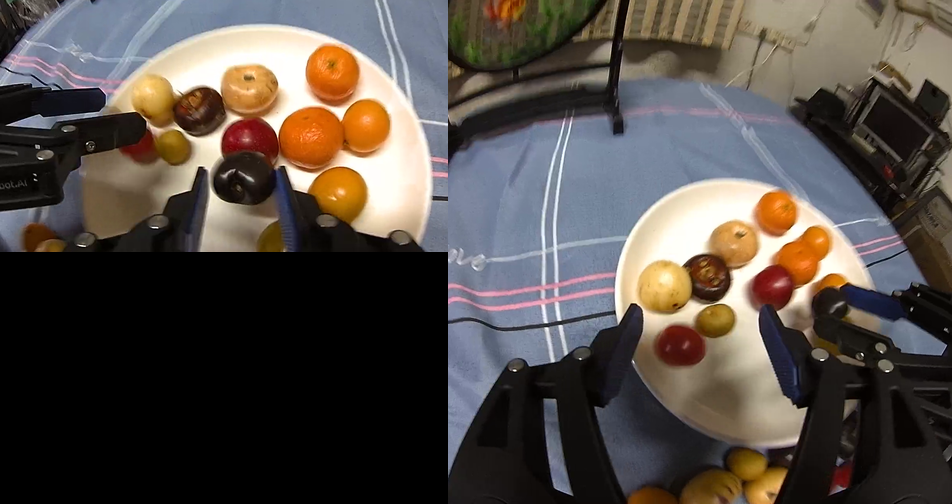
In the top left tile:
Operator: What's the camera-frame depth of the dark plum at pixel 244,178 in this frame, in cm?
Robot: Around 10.9 cm
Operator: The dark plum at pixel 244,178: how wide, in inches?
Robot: Around 1.2 in
